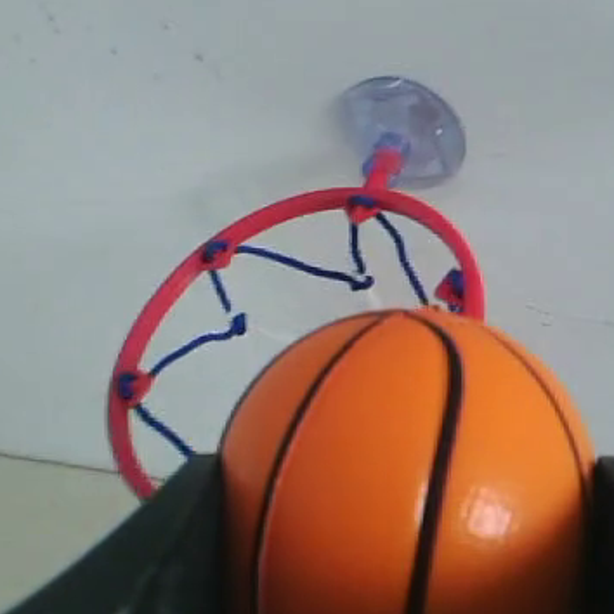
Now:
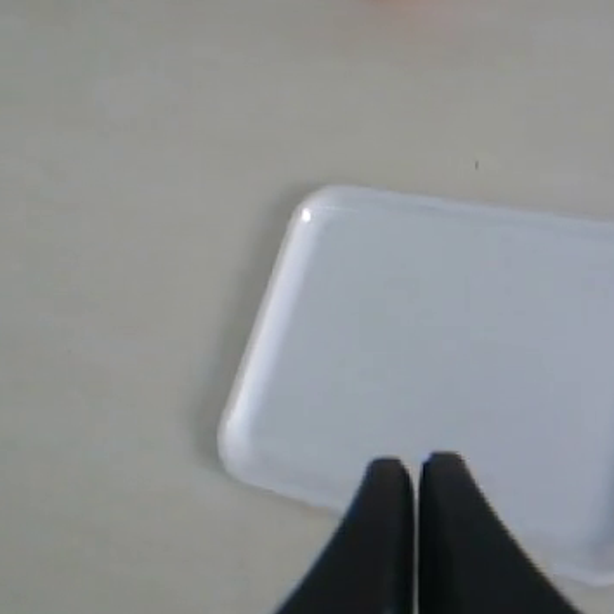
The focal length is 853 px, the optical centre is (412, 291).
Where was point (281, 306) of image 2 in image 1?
out of view
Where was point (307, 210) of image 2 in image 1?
out of view
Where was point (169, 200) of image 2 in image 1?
out of view
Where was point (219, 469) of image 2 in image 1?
out of view
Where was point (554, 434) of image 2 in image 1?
out of view
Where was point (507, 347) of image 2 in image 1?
out of view
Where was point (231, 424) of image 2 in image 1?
out of view
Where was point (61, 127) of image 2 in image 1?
out of view
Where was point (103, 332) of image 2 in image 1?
out of view
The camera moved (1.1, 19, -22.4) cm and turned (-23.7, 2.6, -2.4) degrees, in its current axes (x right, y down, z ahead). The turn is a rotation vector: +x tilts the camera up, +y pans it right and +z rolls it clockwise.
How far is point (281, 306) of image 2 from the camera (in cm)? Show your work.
In image 1: out of view, so can't triangulate
Depth by eye ≈ 56.0 cm
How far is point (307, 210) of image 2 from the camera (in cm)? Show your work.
In image 1: out of view, so can't triangulate
Depth by eye ≈ 58.0 cm
